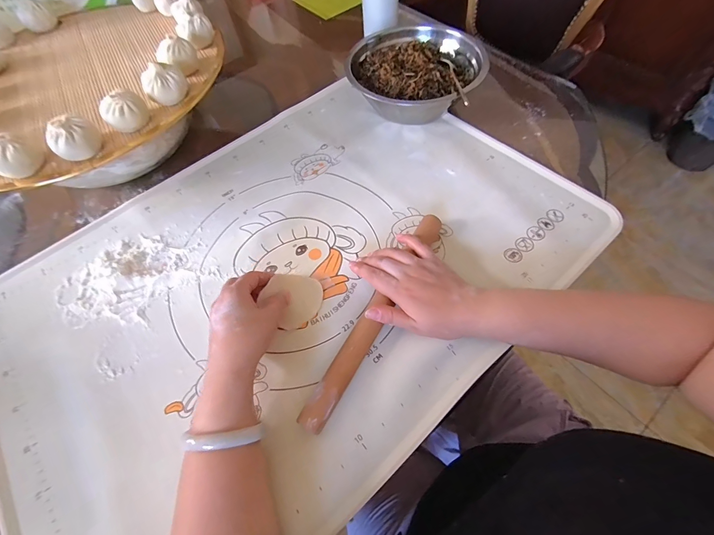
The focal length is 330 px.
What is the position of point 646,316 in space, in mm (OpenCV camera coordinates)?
(254, 43, 282)

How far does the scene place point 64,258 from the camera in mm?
441

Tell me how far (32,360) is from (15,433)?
7.8cm

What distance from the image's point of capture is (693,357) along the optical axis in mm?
271

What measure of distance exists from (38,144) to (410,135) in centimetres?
44.6

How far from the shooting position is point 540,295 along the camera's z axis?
0.317 m

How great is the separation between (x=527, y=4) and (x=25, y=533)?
4.525 feet

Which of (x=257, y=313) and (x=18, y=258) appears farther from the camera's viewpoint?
(x=18, y=258)

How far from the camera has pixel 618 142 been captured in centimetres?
140.8

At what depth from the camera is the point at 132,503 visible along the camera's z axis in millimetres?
306

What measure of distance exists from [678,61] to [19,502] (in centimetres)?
192.4

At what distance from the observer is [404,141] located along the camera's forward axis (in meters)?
0.495

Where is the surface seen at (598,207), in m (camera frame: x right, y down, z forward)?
(0.305, -0.075, 0.409)

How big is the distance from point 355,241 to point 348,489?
0.874 feet

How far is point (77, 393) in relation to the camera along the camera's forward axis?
35.1 centimetres

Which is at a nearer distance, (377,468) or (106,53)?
(377,468)

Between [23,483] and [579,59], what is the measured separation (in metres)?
1.129

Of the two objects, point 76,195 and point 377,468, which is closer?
point 377,468

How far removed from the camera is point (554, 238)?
1.288 feet

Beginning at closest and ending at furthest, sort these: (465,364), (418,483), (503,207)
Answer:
(465,364), (503,207), (418,483)

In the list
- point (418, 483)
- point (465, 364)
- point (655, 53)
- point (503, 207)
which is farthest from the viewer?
point (655, 53)

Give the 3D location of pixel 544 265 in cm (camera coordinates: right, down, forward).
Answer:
(21.8, -0.2, 37.6)

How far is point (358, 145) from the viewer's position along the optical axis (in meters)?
0.499
